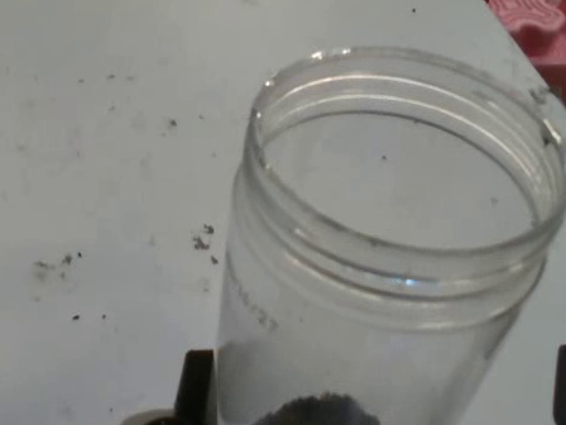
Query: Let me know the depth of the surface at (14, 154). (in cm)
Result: About 39.6 cm
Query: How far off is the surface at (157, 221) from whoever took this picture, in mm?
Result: About 374 mm
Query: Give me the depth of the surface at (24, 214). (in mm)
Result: About 367 mm
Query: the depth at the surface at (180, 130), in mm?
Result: About 426 mm
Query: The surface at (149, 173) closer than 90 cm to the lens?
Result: Yes
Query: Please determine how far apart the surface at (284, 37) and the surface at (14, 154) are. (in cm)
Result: About 19.8 cm
